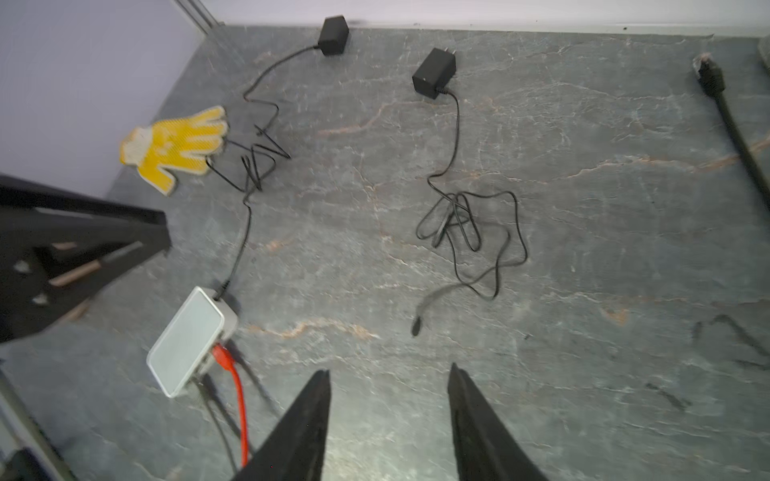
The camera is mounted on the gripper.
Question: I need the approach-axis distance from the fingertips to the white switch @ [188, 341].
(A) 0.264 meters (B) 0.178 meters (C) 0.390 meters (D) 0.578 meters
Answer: (B)

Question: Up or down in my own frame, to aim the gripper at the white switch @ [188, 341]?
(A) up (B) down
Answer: (B)

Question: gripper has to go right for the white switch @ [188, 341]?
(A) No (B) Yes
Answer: (A)

